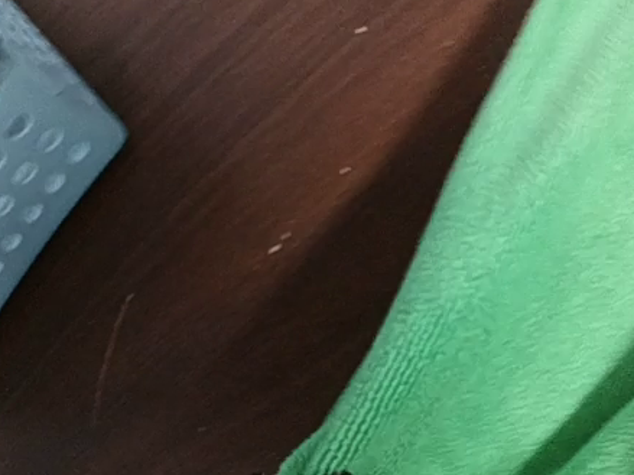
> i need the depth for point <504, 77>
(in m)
0.133 m
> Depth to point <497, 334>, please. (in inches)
4.9 in
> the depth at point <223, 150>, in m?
0.168 m
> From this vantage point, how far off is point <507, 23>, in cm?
15.1 cm
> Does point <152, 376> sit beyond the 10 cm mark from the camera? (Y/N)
Y
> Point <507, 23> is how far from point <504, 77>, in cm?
3.4 cm
